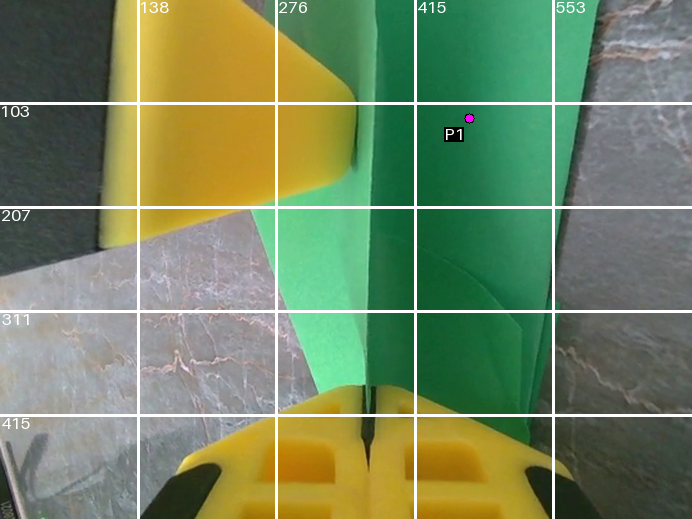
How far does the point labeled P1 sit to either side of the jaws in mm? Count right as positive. +17
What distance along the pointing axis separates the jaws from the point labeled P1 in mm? 20
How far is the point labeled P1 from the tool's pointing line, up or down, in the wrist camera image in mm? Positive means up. +51
